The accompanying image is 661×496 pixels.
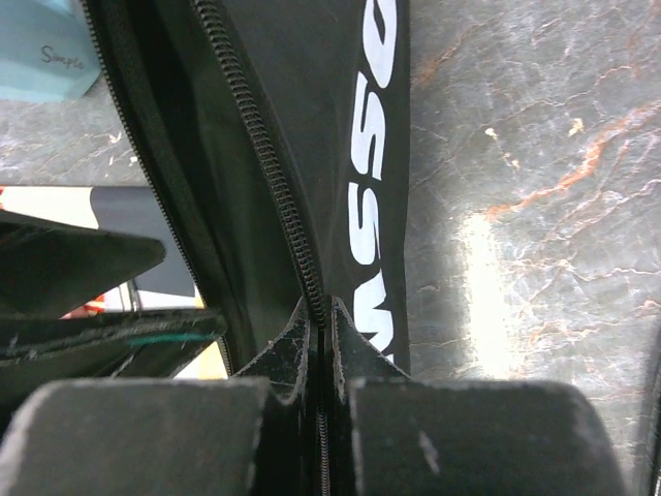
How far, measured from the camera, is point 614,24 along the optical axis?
0.741 ft

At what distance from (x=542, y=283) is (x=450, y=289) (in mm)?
58

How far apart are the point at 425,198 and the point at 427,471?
0.252 metres

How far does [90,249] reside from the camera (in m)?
0.183

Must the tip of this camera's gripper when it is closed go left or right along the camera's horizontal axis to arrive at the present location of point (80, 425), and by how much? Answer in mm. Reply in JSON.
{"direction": "left", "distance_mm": 18}

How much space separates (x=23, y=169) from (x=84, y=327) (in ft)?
1.034

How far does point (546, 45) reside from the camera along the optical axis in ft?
0.774

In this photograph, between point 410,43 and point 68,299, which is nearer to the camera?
point 68,299

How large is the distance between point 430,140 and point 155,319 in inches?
7.85

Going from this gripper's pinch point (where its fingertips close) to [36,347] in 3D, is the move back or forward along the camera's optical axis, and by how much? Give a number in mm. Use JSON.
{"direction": "back", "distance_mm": 37}

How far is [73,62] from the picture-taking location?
28.3 centimetres

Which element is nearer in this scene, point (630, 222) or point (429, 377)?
point (630, 222)

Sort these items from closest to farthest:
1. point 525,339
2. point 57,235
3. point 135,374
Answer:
point 135,374
point 57,235
point 525,339

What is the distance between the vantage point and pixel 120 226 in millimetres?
335

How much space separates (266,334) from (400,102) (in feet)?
0.517

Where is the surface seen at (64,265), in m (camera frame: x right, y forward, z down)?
(-0.118, 0.178, 0.007)

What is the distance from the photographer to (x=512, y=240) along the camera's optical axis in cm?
25.9

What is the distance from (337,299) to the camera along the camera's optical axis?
0.142 metres

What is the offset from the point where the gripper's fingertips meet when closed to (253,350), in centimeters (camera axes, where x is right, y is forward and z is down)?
(-3.3, 3.9, 2.7)

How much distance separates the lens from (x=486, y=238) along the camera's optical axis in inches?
10.37

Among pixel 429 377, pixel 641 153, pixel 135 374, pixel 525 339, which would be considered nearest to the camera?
pixel 135 374

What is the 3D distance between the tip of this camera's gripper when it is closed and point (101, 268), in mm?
114

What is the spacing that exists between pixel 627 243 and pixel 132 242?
0.280 m

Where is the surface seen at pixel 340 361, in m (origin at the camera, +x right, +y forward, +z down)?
(0.003, 0.088, 0.024)

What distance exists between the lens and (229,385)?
0.113 feet

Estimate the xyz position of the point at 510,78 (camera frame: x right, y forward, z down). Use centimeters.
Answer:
(11.1, 24.4, -10.4)

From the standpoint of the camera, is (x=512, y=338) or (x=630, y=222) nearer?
(x=630, y=222)
